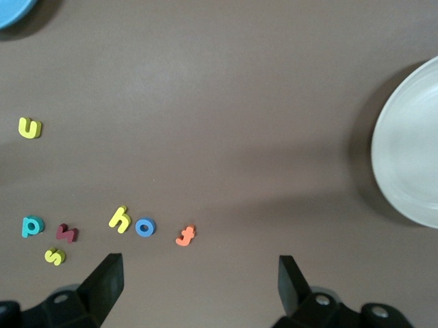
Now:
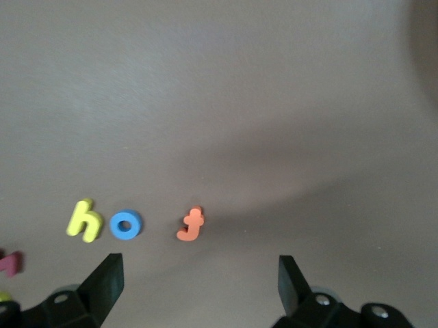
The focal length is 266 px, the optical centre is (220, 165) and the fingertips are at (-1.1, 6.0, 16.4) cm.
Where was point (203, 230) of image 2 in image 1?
[193, 240]
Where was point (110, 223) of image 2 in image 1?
[135, 225]
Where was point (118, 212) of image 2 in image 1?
[141, 219]
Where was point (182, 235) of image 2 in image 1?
[179, 241]
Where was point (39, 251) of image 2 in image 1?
[90, 231]
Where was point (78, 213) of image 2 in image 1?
[117, 214]
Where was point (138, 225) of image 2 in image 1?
[152, 229]
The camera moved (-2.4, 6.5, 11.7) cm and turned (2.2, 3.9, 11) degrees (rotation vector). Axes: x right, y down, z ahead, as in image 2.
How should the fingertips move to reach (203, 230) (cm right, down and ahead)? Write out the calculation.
Same point in image 1: (193, 240)
Lens distortion: small
With the camera's turn undone = (193, 240) rotated by (-2.2, -3.9, -11) degrees = (190, 257)
Disparity in y = 257 - 230 = 27 px
Pixels from centre = 257 - 165 = 92 px
Depth = (focal length * move down - pixels from centre * move ahead) / disparity = (266 * 6.5 - 92 * 11.7) / 27 = (1729 - 1076.4) / 27 = 652.6 / 27 = 24.2 cm
Right of the camera = (x - centre x) * depth / focal length = (203 - 220) * 24.2 / 266 = -1.5 cm
Down from the camera = (y - centre y) * depth / focal length = (230 - 165) * 24.2 / 266 = 5.9 cm
Offset = (right, down, depth) - fingertips = (-1.5, 5.9, 24.2) - (-1.1, 6.0, 16.4) = (-0.4, -0.1, 7.8) cm
Between the fingers? no
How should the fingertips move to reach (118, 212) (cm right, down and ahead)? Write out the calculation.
Same point in image 1: (141, 219)
Lens distortion: small
With the camera's turn undone = (141, 219) rotated by (-2.2, -3.9, -11) degrees = (133, 247)
Disparity in y = 247 - 212 = 35 px
Pixels from centre = 247 - 165 = 82 px
Depth = (focal length * move down - pixels from centre * move ahead) / disparity = (266 * 6.5 - 82 * 11.7) / 35 = (1729 - 959.4) / 35 = 769.6 / 35 = 22.0 cm
Right of the camera = (x - centre x) * depth / focal length = (118 - 220) * 22.0 / 266 = -8.4 cm
Down from the camera = (y - centre y) * depth / focal length = (212 - 165) * 22.0 / 266 = 3.9 cm
Offset = (right, down, depth) - fingertips = (-8.4, 3.9, 22.0) - (-1.1, 6.0, 16.4) = (-7.3, -2.1, 5.6) cm
Between the fingers? no
